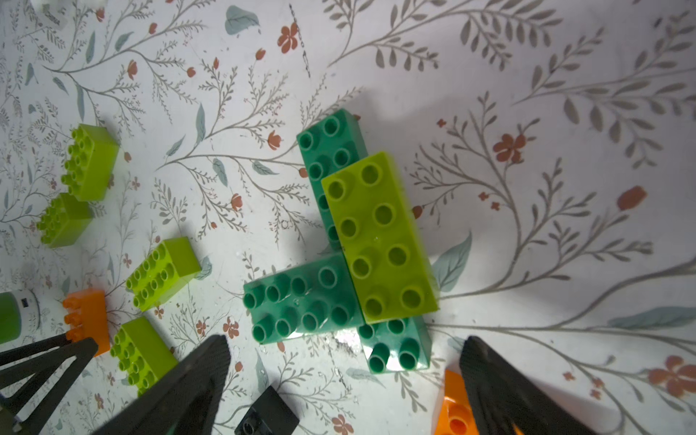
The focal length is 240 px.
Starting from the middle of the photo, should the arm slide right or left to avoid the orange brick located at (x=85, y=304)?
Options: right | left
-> right
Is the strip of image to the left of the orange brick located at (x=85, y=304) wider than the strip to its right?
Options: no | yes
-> no
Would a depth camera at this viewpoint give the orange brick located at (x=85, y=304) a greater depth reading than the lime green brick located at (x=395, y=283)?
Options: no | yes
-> yes
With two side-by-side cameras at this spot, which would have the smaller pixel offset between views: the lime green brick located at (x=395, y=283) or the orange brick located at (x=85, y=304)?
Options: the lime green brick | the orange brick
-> the orange brick
